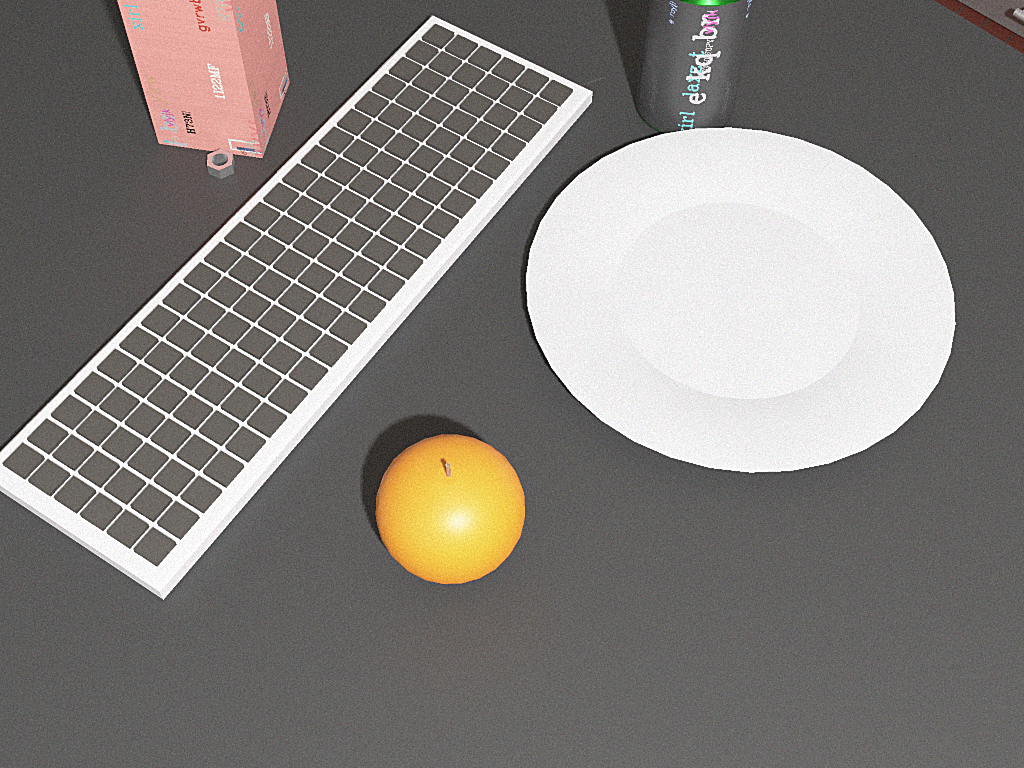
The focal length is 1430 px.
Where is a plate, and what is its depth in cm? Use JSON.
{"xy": [740, 299], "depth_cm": 86.9}
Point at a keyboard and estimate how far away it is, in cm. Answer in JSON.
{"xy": [285, 305], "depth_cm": 84.8}
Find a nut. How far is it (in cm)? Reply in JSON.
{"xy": [219, 158], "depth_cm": 92.7}
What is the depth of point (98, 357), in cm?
83.0
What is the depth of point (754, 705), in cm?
73.3
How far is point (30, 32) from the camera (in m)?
0.993
